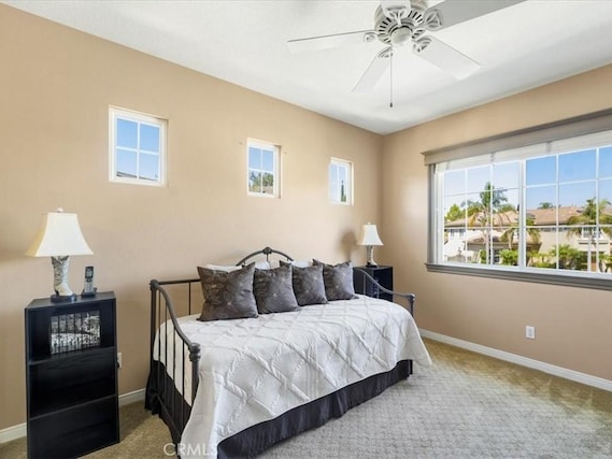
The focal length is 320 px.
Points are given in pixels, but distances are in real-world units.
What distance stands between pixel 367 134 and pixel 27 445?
429 centimetres

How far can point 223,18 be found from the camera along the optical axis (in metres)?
2.13

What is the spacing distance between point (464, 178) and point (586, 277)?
154 centimetres

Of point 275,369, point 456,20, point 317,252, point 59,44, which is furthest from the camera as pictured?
point 317,252

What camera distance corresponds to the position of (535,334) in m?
3.00

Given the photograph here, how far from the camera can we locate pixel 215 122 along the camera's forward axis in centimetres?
296

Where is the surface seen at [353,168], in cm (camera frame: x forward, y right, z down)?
(423, 63, -81)

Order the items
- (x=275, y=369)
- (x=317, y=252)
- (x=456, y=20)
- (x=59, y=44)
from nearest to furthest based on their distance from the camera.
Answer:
(x=456, y=20), (x=275, y=369), (x=59, y=44), (x=317, y=252)

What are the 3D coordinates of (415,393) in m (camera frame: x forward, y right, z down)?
(2.56, 0.89, 1.33)

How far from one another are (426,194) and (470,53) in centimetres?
180

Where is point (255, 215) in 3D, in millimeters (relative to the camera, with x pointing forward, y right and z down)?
(3223, -503, -140)

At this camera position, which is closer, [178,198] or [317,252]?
[178,198]

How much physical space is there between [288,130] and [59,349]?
8.84 ft

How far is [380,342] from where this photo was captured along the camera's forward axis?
2500 millimetres

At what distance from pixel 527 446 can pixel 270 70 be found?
10.8ft

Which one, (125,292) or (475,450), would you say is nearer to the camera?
(475,450)

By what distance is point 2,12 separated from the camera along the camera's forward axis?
6.80 feet

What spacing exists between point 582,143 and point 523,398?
2.23 m

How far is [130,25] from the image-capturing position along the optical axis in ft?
7.37

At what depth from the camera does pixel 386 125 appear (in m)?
4.15

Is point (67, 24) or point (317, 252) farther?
point (317, 252)

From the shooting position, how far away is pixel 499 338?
3257 mm

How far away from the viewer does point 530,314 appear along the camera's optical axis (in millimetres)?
3045
